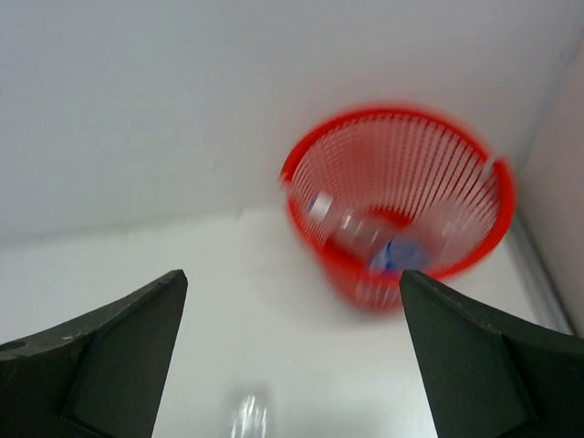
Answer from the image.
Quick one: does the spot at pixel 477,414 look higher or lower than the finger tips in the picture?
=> lower
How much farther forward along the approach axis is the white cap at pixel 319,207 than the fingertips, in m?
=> 0.265
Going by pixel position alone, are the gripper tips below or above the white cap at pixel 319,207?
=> below
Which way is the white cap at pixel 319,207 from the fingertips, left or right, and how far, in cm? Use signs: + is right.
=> 3.7
